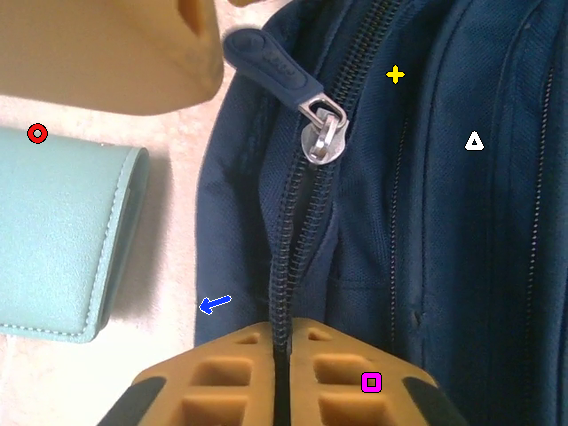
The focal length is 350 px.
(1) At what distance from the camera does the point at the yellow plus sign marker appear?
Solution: 110mm
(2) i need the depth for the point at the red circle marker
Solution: 142mm
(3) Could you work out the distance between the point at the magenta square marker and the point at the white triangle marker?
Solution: 82mm
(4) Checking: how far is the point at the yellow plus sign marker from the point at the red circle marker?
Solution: 140mm
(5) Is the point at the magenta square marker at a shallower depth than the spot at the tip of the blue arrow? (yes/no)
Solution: yes
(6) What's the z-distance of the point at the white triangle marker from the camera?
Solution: 108mm
